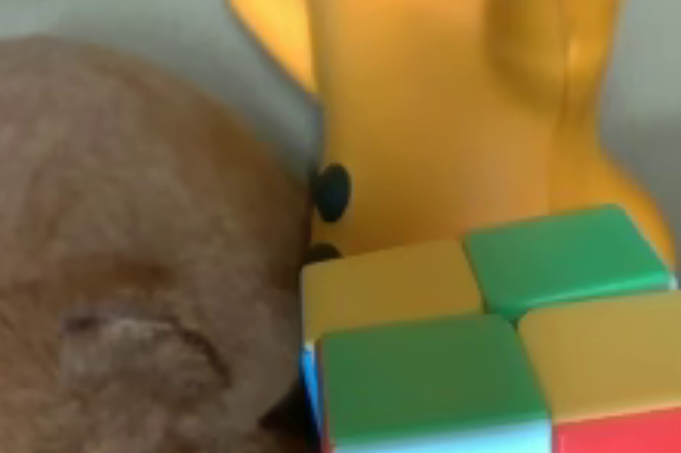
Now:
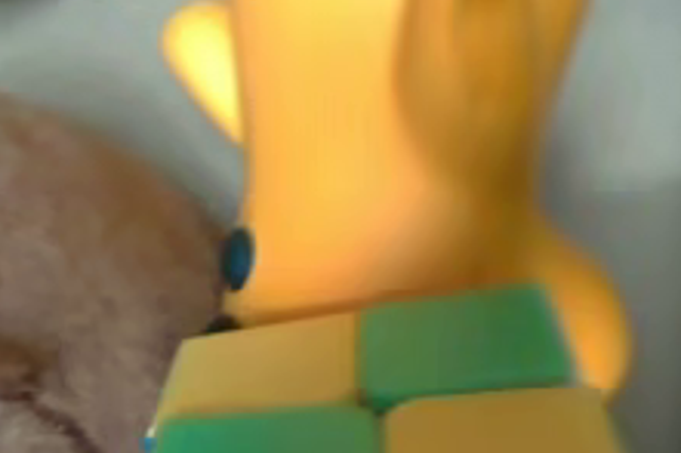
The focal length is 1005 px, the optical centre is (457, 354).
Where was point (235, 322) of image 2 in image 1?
[336, 249]
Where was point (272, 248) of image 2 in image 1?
[365, 182]
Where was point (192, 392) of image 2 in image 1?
[332, 310]
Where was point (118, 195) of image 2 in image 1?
[219, 137]
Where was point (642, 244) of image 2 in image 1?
[670, 173]
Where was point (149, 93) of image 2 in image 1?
[208, 40]
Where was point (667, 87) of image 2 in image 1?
out of view
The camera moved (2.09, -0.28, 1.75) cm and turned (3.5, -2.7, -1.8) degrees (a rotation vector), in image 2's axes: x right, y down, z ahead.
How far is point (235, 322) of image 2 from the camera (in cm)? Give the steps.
Same point in image 1: (336, 249)
Lens distortion: small
Without the rotation = (336, 249) rotated by (-3.5, 2.7, 1.8) degrees = (387, 308)
Shift in x = 387 − 235 = 152 px
Pixels from centre = 387 − 457 = -70 px
Depth = (focal length × move right − pixels from centre × move ahead) / shift = (1005 × 2.09 − (-70) × 1.75) / 152 = (2100.45 − (-122.5)) / 152 = 2222.95 / 152 = 14.6 cm
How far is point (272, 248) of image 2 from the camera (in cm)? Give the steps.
Same point in image 1: (365, 182)
Lens distortion: small
Without the rotation = (365, 182) rotated by (-3.5, 2.7, 1.8) degrees = (418, 243)
Shift in x = 418 − 272 = 146 px
Pixels from centre = 418 − 457 = -39 px
Depth = (focal length × move right − pixels from centre × move ahead) / shift = (1005 × 2.09 − (-39) × 1.75) / 146 = (2100.45 − (-68.25)) / 146 = 2168.7 / 146 = 14.9 cm
